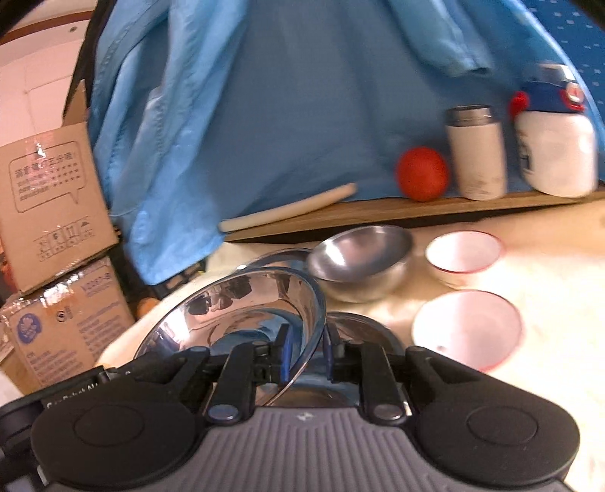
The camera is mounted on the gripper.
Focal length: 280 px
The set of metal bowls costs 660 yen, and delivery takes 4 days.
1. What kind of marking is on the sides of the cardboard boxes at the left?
The cardboard boxes have printed text on their sides.
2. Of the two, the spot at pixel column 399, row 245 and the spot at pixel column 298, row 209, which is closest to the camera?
The spot at pixel column 399, row 245
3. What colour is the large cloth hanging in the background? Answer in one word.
Blue
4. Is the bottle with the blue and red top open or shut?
The bottle is shut, with its lid on.
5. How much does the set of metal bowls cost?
660 yen
